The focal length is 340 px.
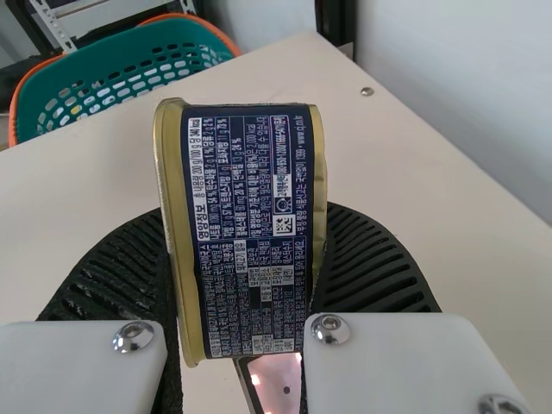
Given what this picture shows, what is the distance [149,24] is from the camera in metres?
0.66

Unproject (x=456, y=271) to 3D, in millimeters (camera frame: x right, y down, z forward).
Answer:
(134, 48, 250)

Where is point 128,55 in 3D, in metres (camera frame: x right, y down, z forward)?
(-0.297, -0.301, 0.670)

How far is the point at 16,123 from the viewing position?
0.56 m

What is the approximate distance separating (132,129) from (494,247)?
1.325 feet

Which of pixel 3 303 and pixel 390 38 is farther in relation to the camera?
pixel 390 38

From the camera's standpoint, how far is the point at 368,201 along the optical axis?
11.85 inches

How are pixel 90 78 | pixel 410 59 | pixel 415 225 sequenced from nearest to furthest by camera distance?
pixel 415 225 → pixel 410 59 → pixel 90 78

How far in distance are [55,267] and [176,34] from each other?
555mm

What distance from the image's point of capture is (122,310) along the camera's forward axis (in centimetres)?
7.4

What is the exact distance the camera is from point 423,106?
404mm

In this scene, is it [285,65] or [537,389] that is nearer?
[537,389]

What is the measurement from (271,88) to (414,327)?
399mm

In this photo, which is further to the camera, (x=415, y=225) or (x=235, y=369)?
(x=415, y=225)

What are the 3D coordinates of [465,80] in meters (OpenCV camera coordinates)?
(0.186, -0.124, 0.331)

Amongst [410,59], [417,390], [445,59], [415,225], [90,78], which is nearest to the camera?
[417,390]

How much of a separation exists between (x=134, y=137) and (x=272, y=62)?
0.21m

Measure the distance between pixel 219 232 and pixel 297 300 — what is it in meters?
0.03

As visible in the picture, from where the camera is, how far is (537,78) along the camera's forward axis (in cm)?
26.4

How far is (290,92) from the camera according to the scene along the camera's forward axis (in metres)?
0.41

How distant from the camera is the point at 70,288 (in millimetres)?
80

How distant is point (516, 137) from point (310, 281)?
299mm

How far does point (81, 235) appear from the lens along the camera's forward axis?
0.34m
